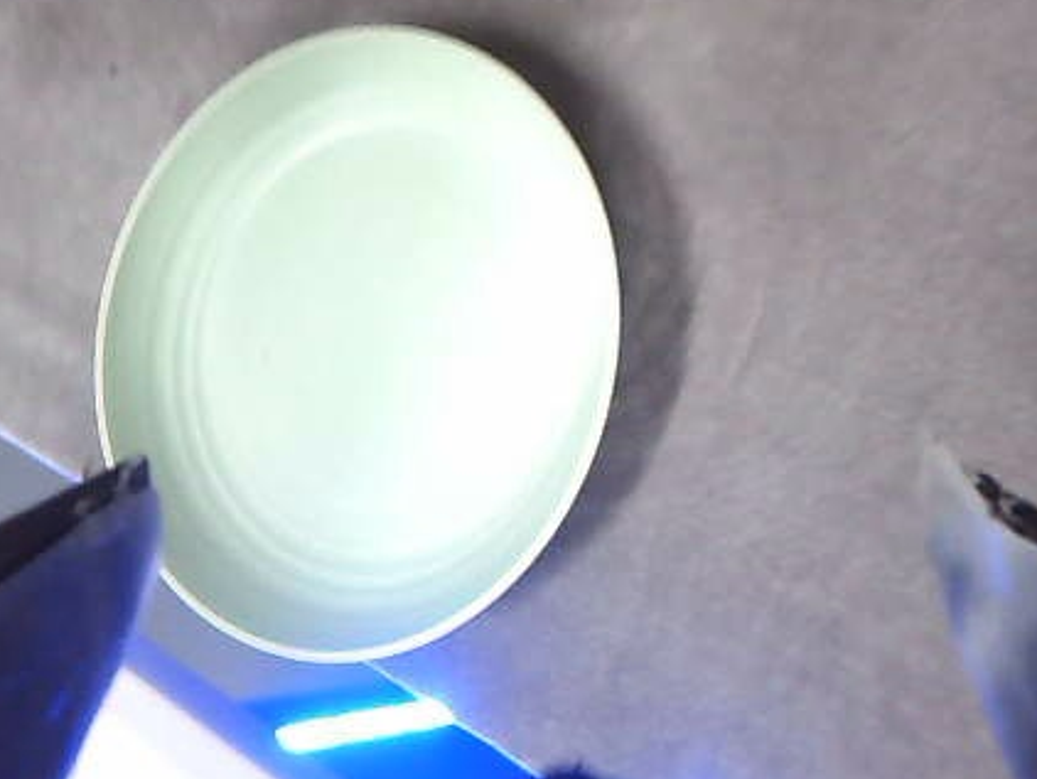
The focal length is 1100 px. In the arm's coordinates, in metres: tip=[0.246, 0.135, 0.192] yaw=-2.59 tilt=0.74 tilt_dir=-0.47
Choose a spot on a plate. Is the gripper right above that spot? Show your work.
Plate: at (362, 337)
Going straight down, the gripper lands at: (839, 524)
Offset right in the picture ≈ -0.151 m
Offset up in the picture ≈ 0.059 m
Picture right, in the arm's axes = (cos(yaw), sin(yaw)) = (cos(-2.59), sin(-2.59)) = (-0.852, -0.524)
Picture up, in the arm's axes = (-sin(yaw), cos(yaw)) = (0.524, -0.852)
Move = offset right × picture right + offset up × picture up = -0.151 × (-0.852, -0.524) + 0.059 × (0.524, -0.852) = (0.160, 0.029) m
New position = tip + move = (0.246, 0.135) + (0.160, 0.029) = (0.406, 0.164) m
Distance to move = √(0.160² + 0.029²) = 0.163 m
Lined up (within 0.02 m)? 0.163 ≥ 0.02, so no
